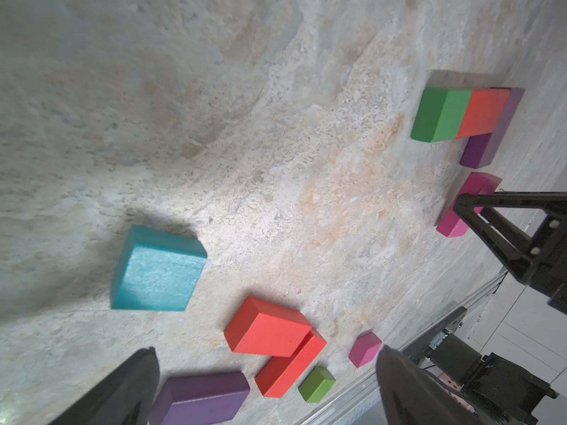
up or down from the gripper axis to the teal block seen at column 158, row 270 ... Up.
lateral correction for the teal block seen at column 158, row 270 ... Left.
